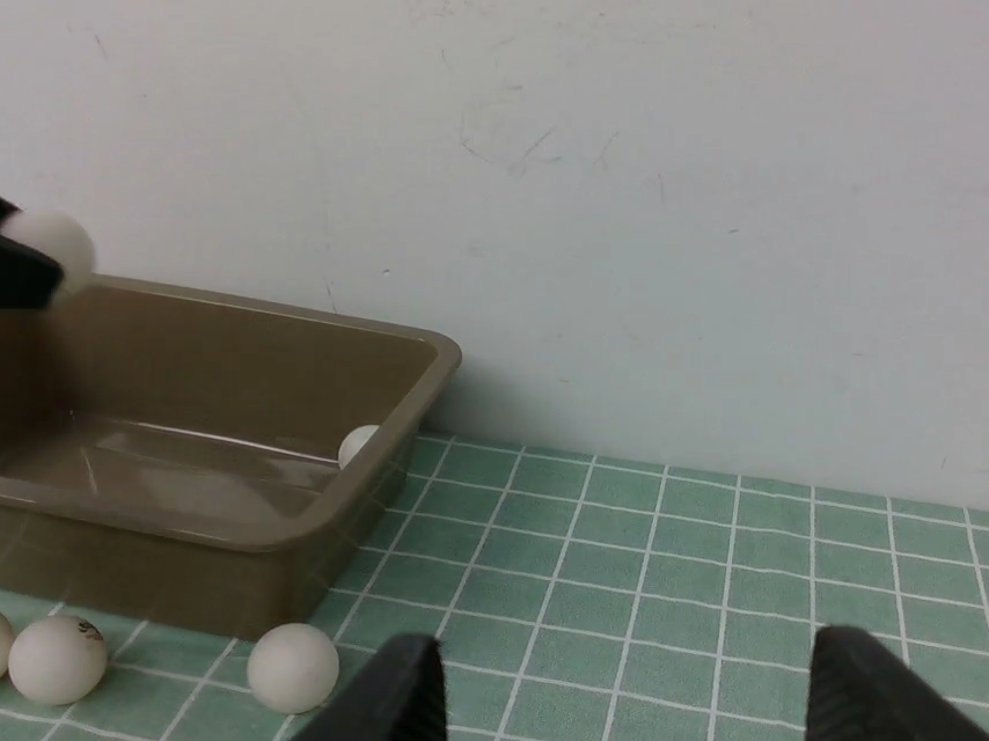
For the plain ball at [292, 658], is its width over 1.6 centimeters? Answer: Yes.
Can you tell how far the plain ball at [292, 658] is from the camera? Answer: 47.4 centimeters.
